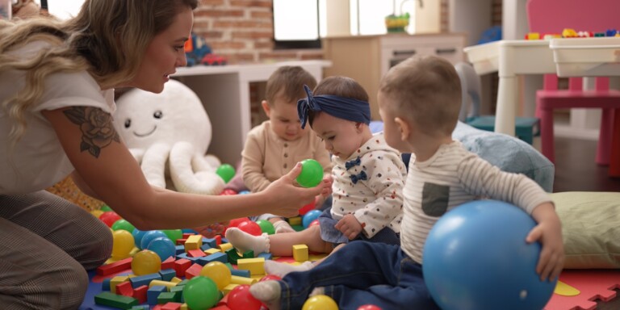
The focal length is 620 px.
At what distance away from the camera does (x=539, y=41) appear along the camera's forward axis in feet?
8.80

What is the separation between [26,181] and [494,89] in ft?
17.5

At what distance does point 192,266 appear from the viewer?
2094mm

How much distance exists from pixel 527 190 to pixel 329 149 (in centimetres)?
79

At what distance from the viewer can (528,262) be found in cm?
136

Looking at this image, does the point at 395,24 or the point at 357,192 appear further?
the point at 395,24

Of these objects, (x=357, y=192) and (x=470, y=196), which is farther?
(x=357, y=192)

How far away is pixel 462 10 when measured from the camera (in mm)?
5918

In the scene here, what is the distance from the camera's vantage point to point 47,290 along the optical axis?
1705mm

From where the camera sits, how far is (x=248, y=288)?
1.75 m

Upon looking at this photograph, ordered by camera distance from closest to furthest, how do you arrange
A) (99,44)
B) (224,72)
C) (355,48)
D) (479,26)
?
1. (99,44)
2. (224,72)
3. (355,48)
4. (479,26)

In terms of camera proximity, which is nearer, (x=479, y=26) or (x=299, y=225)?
(x=299, y=225)

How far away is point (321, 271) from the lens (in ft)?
5.56

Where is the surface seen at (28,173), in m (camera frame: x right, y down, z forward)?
(-0.78, 0.05, 1.71)

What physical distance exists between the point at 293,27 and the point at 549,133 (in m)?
2.61

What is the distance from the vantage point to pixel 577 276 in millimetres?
2021

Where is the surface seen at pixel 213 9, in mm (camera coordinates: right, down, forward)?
(-739, -1116, 4758)

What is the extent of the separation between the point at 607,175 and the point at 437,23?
2.65m

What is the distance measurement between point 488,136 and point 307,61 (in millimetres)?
2403

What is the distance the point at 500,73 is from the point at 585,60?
1.39ft

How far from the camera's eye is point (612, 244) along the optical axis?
2.02 m

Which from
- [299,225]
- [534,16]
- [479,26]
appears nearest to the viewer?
[299,225]

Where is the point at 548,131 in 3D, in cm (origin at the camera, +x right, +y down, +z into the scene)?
(144, -14, 374)
